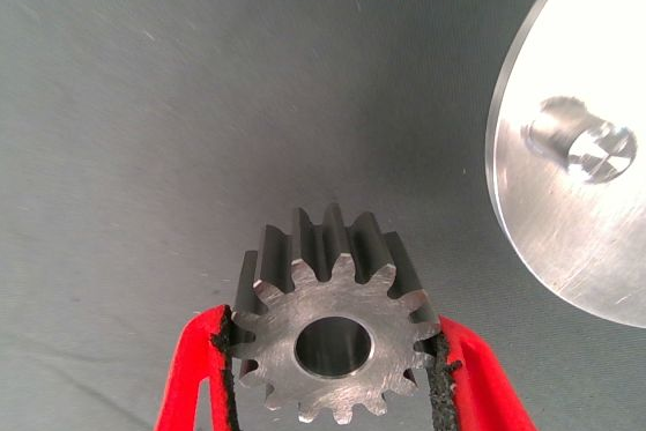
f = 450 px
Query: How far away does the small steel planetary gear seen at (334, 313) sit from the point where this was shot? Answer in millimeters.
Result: Approx. 85 mm
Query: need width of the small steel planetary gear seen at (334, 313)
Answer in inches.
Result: Approx. 1.5 in
